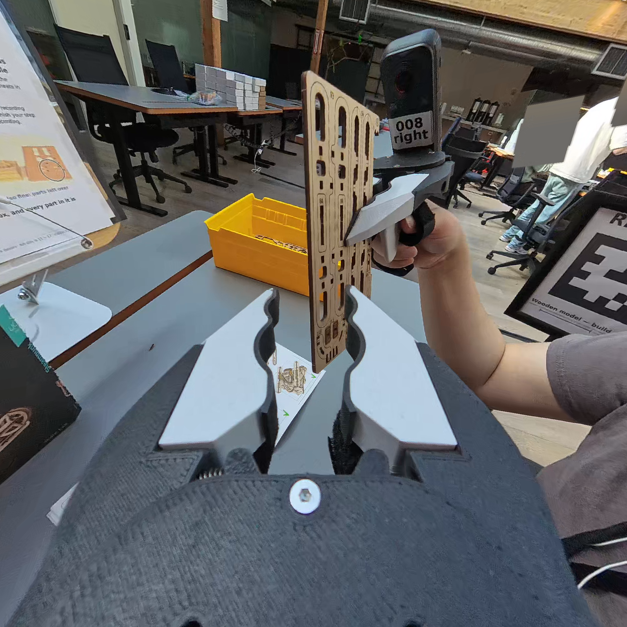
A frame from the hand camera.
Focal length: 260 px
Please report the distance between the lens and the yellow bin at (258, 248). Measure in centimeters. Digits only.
50.2
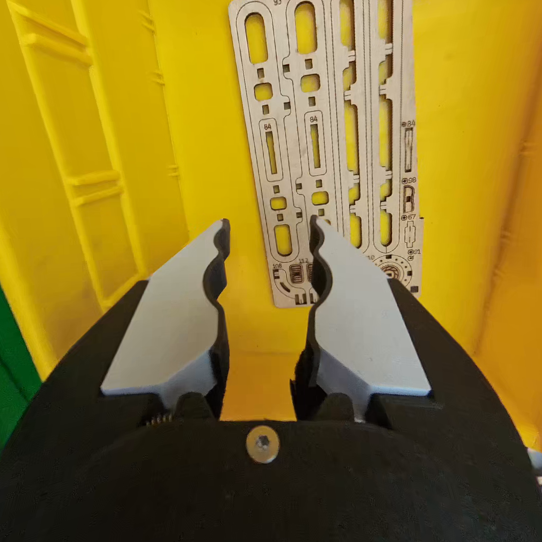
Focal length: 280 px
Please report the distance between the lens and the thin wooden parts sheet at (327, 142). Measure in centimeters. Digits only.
14.5
